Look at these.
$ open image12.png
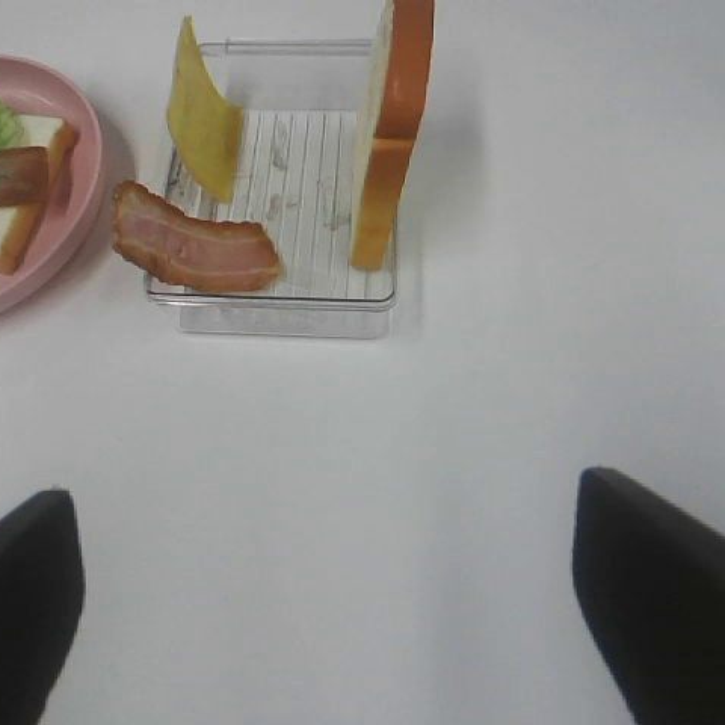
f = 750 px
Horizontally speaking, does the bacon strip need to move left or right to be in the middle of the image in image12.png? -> Right
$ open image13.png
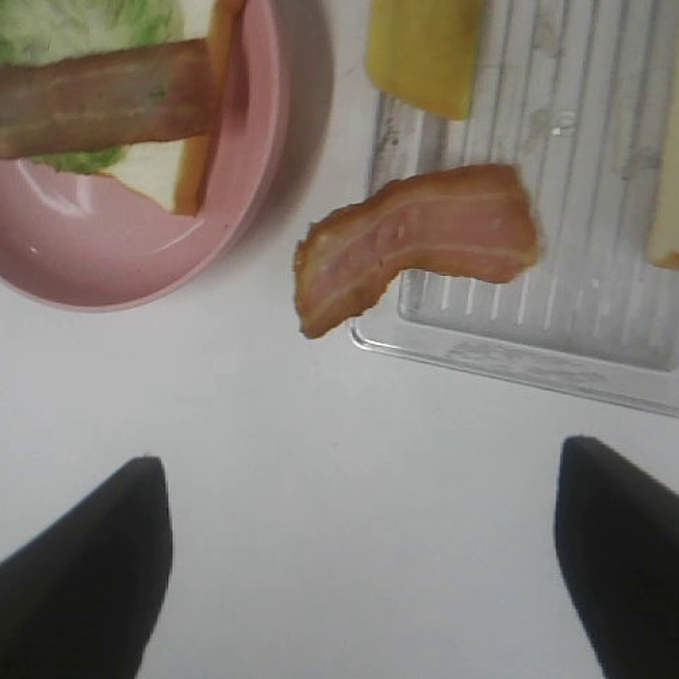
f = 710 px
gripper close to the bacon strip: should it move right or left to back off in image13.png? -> Left
